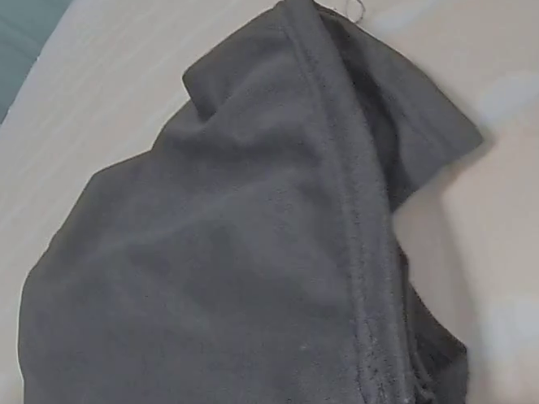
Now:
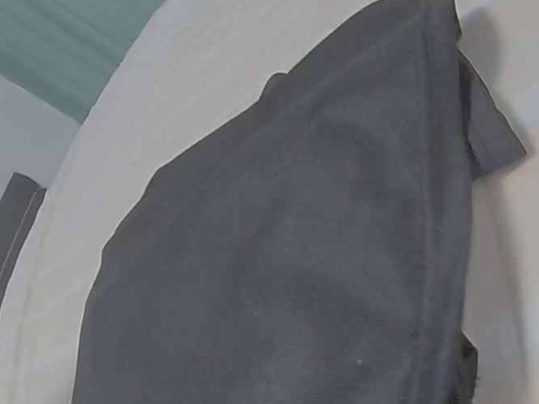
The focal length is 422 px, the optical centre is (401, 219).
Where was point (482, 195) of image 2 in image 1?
[439, 191]
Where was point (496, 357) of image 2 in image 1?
[482, 353]
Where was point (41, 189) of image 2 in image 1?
out of view
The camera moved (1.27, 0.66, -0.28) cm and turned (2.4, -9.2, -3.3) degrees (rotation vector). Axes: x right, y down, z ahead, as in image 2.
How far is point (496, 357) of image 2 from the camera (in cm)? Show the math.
Match in image 1: (482, 353)
Lens distortion: too large to triangulate
Depth ≈ 11.3 cm
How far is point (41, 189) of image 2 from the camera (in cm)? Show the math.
Match in image 1: out of view, so can't triangulate
Depth ≈ 190.3 cm
